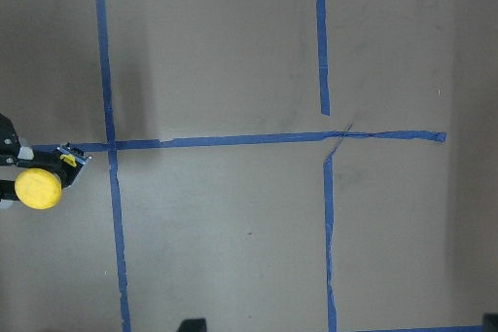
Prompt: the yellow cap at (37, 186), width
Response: approx. 1.5 inches

